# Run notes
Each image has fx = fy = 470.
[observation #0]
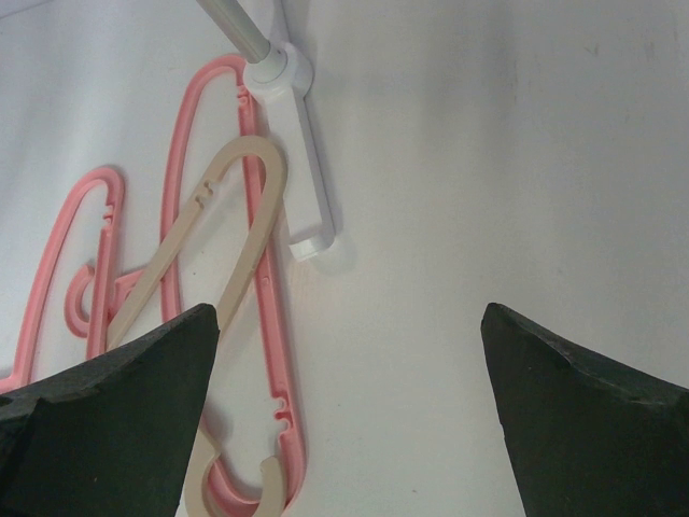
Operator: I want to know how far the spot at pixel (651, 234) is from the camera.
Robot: Roughly 272 millimetres from the viewpoint.
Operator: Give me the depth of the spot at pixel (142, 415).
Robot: Somewhere near 96 millimetres.
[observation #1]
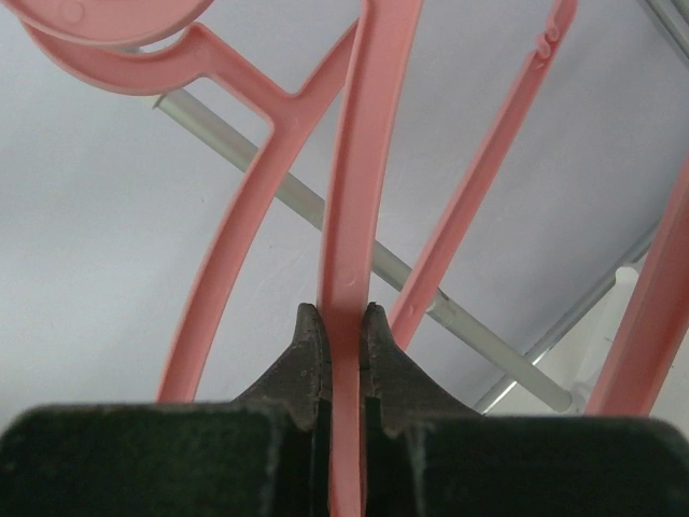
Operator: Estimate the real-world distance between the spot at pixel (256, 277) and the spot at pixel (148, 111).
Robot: I'd say 228 millimetres.
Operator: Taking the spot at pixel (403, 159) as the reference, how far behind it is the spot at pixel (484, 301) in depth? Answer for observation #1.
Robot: Close to 89 millimetres.
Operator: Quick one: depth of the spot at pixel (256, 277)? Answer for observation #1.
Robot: Its depth is about 595 millimetres.
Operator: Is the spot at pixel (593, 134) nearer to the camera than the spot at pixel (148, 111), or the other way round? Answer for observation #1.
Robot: The spot at pixel (148, 111) is closer.
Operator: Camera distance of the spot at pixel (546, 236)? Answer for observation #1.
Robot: Estimated at 627 millimetres.
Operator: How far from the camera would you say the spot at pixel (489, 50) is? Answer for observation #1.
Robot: About 528 millimetres.
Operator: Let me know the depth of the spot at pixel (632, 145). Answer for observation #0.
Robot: Its depth is about 291 millimetres.
